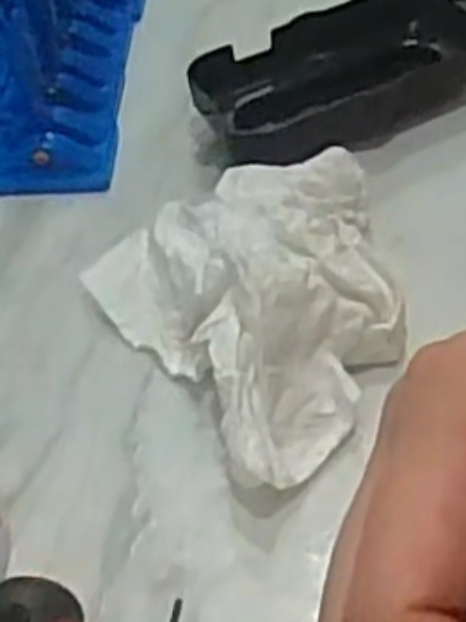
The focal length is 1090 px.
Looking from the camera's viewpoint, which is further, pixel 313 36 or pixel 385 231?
pixel 313 36

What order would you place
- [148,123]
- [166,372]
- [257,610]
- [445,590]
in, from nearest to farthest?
[445,590], [257,610], [166,372], [148,123]

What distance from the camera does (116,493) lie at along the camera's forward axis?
0.303 meters

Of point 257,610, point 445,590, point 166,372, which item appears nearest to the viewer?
point 445,590

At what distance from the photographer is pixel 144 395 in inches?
12.67

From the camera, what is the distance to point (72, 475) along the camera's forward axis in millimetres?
308

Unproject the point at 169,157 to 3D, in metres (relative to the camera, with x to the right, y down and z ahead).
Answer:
(-0.023, -0.055, 0.388)

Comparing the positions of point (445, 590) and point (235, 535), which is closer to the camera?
point (445, 590)

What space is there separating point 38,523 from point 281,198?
113 mm

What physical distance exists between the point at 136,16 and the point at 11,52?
0.059m

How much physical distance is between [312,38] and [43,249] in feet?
0.413

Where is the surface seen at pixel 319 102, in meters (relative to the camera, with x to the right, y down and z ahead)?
(0.032, -0.078, 0.399)

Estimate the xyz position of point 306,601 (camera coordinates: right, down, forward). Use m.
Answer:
(0.019, 0.071, 0.276)

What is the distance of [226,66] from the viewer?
38.8cm

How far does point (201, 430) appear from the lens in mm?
312

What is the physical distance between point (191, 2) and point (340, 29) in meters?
0.085

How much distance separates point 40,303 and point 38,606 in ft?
0.390

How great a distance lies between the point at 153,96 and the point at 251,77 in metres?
0.041

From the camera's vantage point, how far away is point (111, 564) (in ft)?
0.947

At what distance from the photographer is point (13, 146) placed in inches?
15.12

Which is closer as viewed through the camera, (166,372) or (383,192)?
(166,372)

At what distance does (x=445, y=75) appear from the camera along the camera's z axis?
14.96 inches

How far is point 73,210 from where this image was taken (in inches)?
14.77
